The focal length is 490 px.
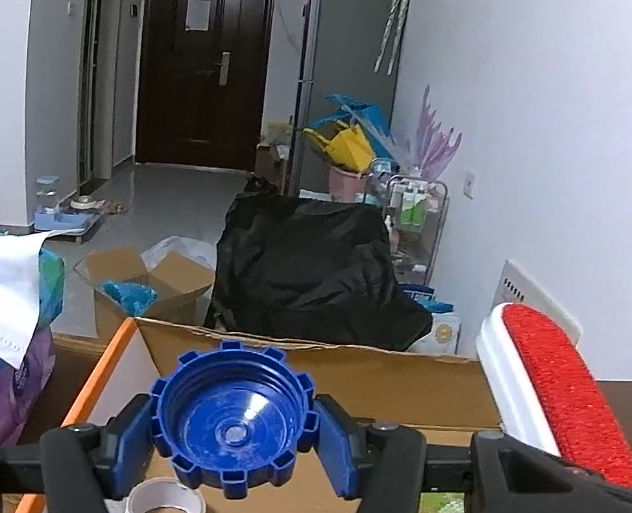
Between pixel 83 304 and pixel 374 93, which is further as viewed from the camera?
pixel 374 93

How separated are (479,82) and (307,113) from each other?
1272mm

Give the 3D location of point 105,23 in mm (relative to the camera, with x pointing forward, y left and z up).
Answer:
(3236, 1568, 1873)

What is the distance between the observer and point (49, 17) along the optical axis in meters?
2.158

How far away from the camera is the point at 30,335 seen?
24.8 centimetres

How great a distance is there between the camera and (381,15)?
2.559 meters

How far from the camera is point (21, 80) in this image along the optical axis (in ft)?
6.588

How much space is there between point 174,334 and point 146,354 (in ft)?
0.082

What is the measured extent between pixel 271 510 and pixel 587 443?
0.642 feet

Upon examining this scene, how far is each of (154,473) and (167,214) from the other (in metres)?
2.913

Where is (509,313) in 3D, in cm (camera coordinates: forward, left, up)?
(22.1, -9.4, -2.6)

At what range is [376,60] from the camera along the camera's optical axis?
2664 millimetres

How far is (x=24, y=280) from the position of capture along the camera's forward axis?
24.7cm

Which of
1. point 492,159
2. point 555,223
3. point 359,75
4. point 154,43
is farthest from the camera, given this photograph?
point 154,43

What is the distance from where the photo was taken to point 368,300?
52.55 inches

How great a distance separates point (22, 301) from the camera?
251 mm

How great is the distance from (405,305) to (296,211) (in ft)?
1.357

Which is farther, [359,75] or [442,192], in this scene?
[359,75]

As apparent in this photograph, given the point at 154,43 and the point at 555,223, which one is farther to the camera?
the point at 154,43

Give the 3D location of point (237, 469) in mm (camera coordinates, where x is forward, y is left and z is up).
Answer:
(122, 20, -58)

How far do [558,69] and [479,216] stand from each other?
1.991 feet

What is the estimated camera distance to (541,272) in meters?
1.202

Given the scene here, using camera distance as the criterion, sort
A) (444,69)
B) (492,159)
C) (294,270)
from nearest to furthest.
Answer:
1. (294,270)
2. (492,159)
3. (444,69)
